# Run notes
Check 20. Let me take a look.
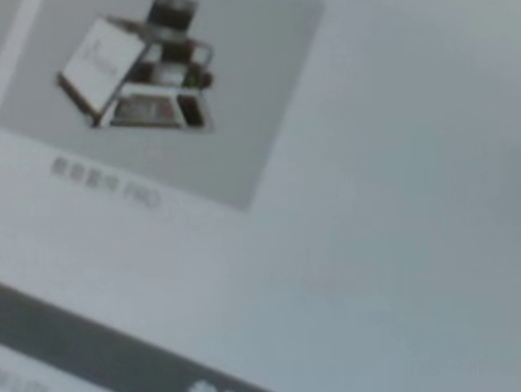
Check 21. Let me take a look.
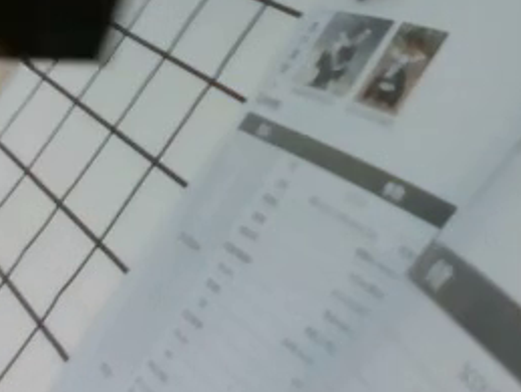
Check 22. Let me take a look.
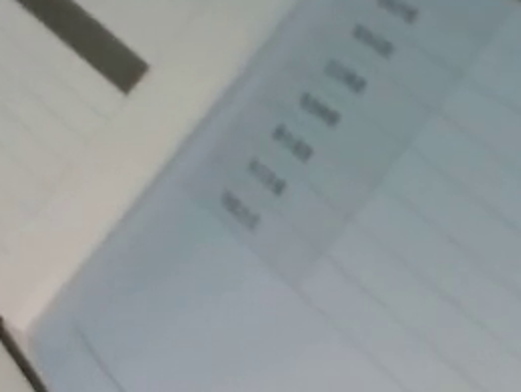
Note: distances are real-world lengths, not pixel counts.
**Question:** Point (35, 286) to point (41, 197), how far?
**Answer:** 2 centimeters.

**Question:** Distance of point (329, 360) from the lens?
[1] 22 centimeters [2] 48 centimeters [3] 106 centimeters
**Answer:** 1

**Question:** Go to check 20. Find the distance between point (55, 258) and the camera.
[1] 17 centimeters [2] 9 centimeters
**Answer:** 1

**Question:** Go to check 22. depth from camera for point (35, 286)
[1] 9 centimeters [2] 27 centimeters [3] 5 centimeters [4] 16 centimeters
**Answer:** 2

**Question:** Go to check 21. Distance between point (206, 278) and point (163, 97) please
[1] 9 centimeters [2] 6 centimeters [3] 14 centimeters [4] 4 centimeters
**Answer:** 3

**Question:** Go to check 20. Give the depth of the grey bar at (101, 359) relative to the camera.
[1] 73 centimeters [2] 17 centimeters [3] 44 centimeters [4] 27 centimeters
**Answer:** 2

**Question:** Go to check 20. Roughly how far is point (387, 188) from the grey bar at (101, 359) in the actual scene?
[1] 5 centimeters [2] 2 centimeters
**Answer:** 1

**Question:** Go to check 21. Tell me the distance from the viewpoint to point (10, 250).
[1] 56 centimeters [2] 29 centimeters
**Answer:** 1

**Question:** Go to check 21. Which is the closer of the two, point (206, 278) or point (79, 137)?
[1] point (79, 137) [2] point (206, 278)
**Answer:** 2

